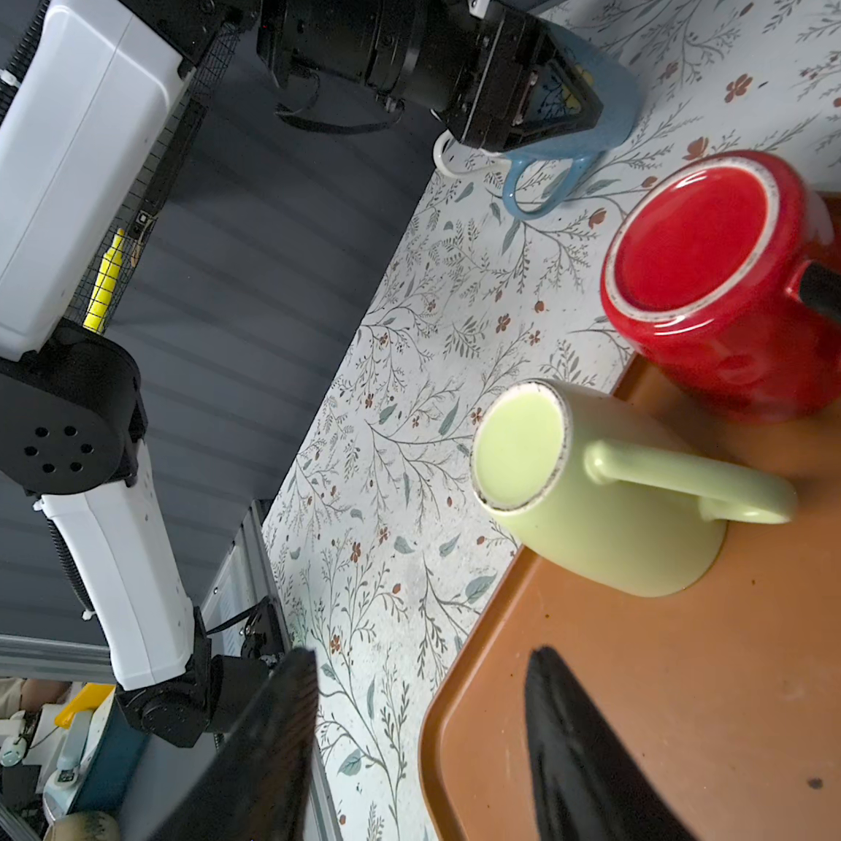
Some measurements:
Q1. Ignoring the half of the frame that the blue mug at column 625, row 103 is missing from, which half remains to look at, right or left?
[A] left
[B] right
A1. B

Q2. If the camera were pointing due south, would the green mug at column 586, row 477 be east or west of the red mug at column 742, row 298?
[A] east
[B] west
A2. A

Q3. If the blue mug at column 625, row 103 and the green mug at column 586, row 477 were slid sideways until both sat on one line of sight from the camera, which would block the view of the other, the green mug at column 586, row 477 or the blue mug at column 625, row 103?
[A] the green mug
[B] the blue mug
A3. A

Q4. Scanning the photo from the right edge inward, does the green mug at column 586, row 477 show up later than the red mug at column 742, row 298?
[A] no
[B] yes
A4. B

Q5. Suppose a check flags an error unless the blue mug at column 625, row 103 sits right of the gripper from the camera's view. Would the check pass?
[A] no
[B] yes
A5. B

